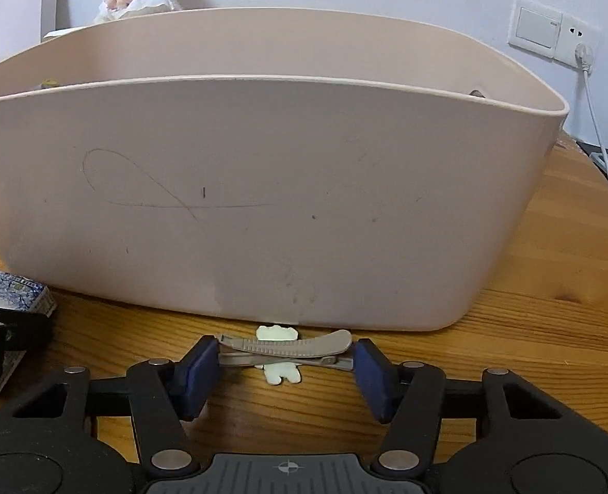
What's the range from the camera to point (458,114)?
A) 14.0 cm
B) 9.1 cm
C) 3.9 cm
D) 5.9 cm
B) 9.1 cm
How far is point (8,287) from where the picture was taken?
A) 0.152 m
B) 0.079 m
A) 0.152 m
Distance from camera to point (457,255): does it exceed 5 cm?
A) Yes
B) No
A) Yes
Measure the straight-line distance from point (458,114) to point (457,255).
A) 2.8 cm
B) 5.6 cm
B) 5.6 cm
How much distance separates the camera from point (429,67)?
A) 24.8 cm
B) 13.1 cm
A) 24.8 cm
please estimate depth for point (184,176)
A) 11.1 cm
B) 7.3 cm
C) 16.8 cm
A) 11.1 cm
